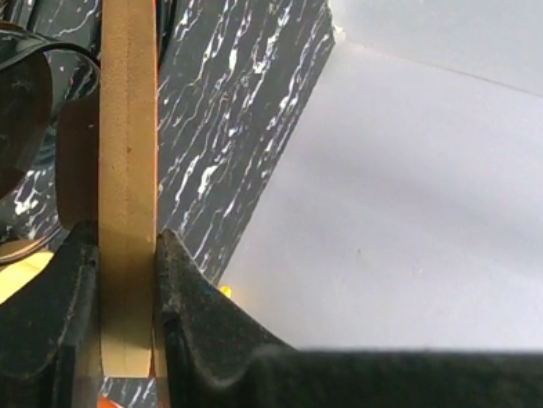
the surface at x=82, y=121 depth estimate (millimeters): 152
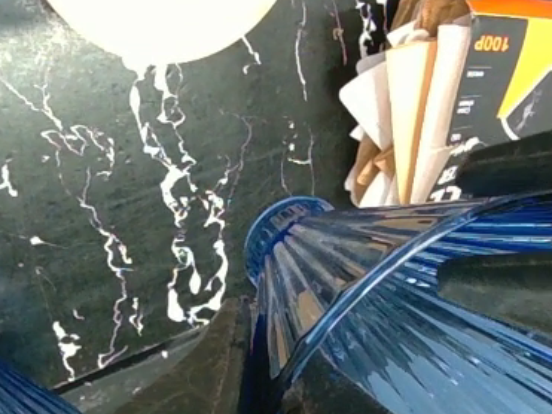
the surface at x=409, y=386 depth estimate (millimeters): 148
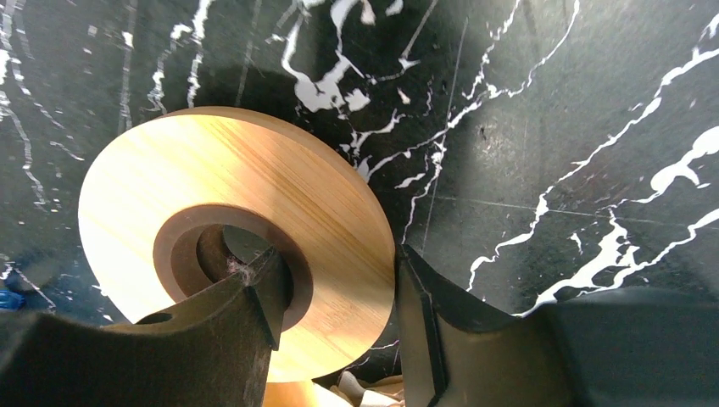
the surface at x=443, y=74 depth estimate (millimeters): 112
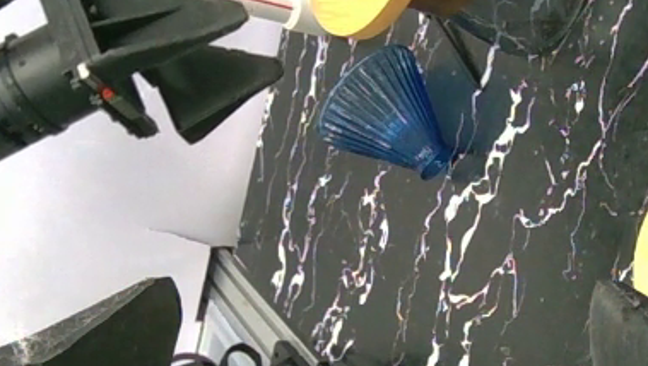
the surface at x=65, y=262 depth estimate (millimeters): 837
